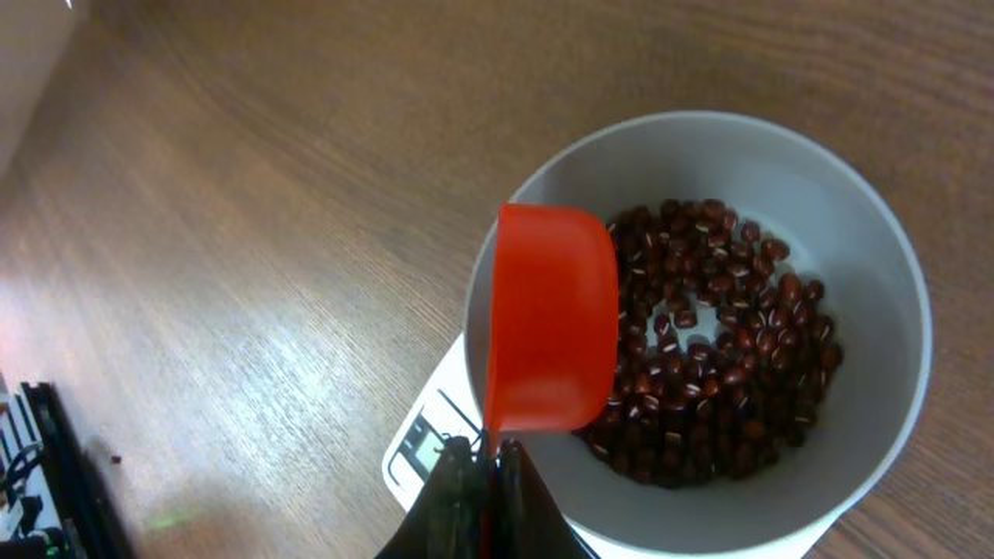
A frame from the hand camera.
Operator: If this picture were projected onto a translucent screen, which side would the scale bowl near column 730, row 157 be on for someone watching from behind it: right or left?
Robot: Left.
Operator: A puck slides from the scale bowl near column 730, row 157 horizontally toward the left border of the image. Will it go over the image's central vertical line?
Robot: Yes.
